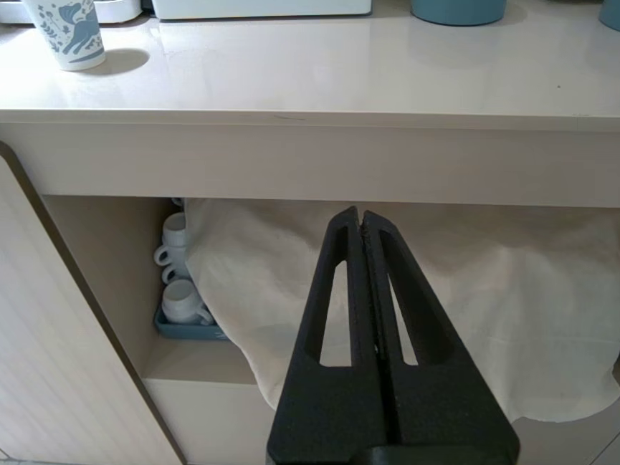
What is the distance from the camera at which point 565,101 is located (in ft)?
1.416

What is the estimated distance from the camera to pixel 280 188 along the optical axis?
19.76 inches

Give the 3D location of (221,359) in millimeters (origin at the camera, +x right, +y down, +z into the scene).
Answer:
(-154, 221, 816)

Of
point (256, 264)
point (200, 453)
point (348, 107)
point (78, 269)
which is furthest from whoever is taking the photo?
point (200, 453)

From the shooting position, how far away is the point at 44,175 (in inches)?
20.56

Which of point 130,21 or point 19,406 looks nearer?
point 130,21

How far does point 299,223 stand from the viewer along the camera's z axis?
784 millimetres

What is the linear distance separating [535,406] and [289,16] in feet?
2.315

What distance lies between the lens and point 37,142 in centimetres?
49.0

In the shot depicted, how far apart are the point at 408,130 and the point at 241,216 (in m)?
0.412

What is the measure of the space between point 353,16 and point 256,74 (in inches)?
8.14

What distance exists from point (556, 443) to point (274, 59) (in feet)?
2.712

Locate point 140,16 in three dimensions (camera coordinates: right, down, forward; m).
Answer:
(-0.236, -0.301, 0.660)

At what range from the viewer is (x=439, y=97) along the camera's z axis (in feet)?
1.462

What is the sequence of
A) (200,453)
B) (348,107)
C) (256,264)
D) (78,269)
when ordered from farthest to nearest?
(200,453) → (256,264) → (78,269) → (348,107)

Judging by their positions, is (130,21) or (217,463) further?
(217,463)

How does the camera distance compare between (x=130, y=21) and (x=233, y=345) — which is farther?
(x=233, y=345)

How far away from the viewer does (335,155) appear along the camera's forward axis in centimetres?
46.5

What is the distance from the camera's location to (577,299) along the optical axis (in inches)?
28.10

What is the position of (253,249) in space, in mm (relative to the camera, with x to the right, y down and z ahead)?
(-93, 27, 774)

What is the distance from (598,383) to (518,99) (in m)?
0.542

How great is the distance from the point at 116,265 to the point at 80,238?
104 mm

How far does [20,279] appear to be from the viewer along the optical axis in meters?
0.630
